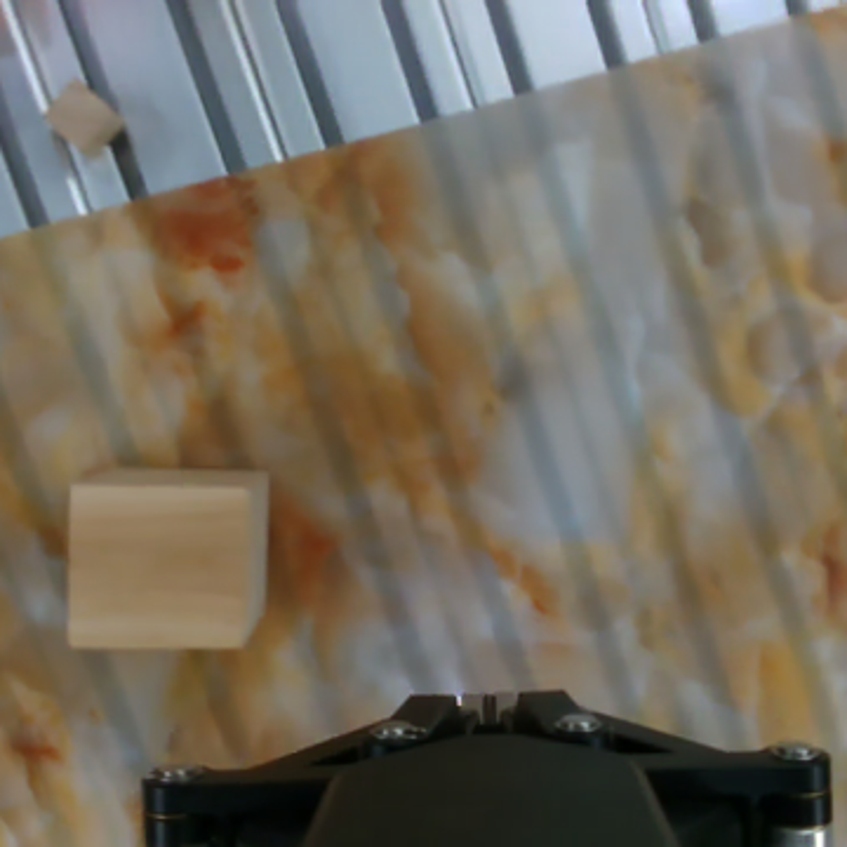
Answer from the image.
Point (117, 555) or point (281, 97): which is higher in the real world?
point (117, 555)
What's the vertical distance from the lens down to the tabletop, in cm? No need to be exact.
44 cm
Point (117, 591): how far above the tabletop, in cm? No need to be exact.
5 cm
